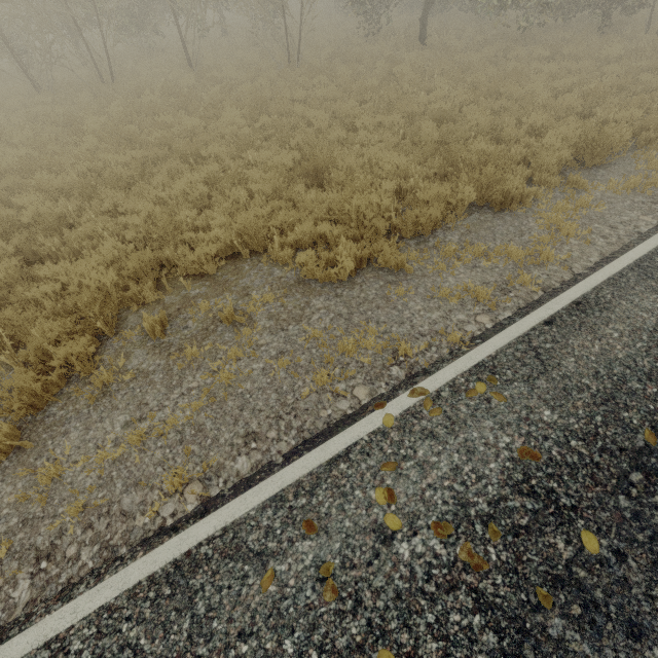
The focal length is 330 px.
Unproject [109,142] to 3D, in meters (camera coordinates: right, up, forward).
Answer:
(-6.31, 5.36, 9.45)

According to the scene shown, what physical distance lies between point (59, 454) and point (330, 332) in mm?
3371

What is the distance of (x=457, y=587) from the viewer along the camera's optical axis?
7.96ft

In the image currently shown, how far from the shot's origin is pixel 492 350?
390 centimetres

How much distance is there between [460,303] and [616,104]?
9146 mm

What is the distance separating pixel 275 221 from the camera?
232 inches

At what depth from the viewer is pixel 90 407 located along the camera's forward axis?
397 centimetres

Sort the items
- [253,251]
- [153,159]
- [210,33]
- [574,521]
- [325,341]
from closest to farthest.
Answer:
[574,521]
[325,341]
[253,251]
[153,159]
[210,33]

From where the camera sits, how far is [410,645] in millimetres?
2242

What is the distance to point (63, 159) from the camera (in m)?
9.05

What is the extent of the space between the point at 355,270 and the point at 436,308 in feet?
4.51

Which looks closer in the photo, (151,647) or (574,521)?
(151,647)

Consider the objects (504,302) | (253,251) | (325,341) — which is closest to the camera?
(325,341)

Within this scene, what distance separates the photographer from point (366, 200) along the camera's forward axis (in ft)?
18.9

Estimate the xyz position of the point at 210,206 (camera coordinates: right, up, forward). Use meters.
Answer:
(-2.66, 2.75, 7.36)

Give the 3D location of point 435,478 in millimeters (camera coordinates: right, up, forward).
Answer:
(958, -1346, 2961)

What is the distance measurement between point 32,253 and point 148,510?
6.19 metres

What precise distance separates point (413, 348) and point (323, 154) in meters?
5.49

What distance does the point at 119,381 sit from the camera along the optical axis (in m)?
4.19

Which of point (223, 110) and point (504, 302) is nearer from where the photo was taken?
point (504, 302)

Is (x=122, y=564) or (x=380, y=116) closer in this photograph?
(x=122, y=564)

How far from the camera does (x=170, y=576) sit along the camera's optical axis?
2.66 metres

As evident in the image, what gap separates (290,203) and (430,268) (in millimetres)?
3056
